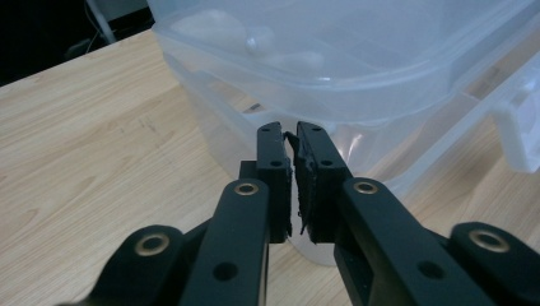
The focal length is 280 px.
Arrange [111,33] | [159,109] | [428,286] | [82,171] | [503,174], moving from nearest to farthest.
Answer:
[428,286]
[503,174]
[82,171]
[159,109]
[111,33]

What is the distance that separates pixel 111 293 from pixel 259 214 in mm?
33

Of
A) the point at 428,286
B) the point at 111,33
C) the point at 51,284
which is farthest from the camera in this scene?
the point at 111,33

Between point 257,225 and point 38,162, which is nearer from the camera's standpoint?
point 257,225

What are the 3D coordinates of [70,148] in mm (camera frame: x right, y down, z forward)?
(-203, -5, 279)

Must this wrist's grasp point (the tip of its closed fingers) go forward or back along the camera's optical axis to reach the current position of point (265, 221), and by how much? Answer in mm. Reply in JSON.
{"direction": "back", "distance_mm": 46}

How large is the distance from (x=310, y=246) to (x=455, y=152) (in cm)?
16.1

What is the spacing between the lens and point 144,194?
238 mm

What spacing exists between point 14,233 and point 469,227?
0.30 meters

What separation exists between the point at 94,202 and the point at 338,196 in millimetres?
231

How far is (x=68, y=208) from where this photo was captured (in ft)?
0.77

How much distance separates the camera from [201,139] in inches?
10.82

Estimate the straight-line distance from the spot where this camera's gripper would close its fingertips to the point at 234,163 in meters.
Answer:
0.13

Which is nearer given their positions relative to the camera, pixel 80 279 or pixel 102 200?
pixel 80 279

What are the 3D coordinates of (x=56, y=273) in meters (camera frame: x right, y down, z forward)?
(-0.155, 0.087, 0.199)

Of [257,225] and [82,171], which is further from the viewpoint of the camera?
[82,171]

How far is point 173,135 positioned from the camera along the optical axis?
0.922ft

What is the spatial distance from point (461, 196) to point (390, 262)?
0.693ft

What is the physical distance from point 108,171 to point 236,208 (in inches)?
9.24

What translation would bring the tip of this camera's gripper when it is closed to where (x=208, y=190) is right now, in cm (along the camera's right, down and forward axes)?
(-6.3, 3.0, 12.4)

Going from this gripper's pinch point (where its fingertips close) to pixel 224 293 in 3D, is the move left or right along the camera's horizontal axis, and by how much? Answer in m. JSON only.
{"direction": "left", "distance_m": 0.018}

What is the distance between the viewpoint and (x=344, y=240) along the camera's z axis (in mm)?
82

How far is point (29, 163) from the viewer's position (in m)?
0.27

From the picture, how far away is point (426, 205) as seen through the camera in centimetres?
21.7

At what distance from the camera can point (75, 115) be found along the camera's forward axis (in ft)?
1.03

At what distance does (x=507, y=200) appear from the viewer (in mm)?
215

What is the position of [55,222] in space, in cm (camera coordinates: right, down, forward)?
(-17.7, 5.7, 22.5)
